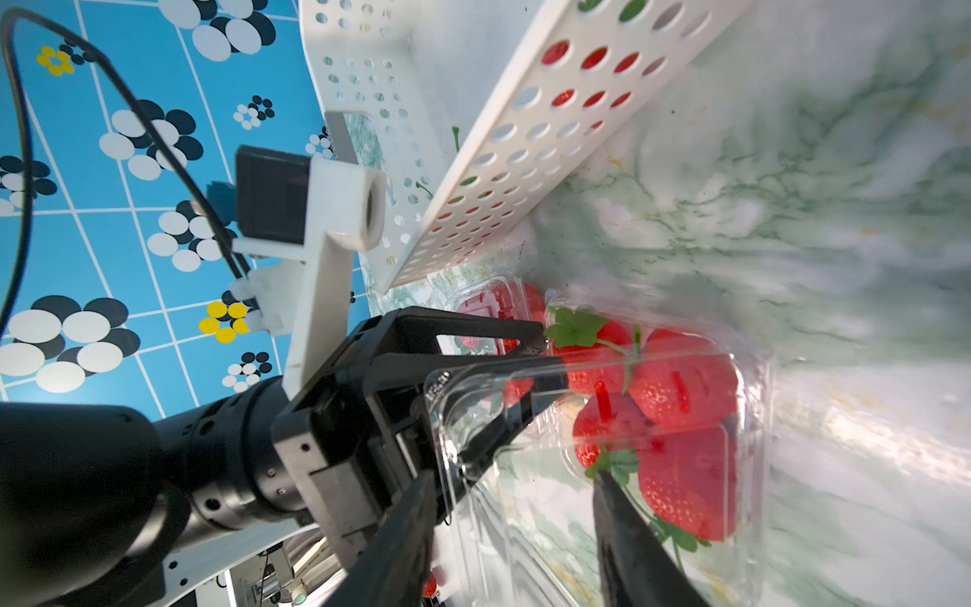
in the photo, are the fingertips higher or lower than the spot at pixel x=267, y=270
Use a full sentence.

In the photo, the fingertips appear lower than the spot at pixel x=267, y=270.

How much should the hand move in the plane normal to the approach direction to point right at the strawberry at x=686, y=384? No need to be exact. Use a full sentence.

You point straight at the strawberry at x=686, y=384 after moving 0.07m right and 0.00m up.

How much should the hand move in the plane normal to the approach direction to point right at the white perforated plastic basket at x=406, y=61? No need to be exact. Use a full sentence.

You point straight at the white perforated plastic basket at x=406, y=61 after moving 0.08m left and 0.13m up.

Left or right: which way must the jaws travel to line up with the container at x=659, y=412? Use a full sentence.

Measured against the claw, the container at x=659, y=412 lies right.

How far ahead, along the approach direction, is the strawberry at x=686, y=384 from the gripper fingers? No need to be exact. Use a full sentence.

Only counting the approach direction, the strawberry at x=686, y=384 is forward of the fingertip plane by 0.04m.

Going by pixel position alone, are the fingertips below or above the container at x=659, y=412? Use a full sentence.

In the shot, the fingertips are below the container at x=659, y=412.

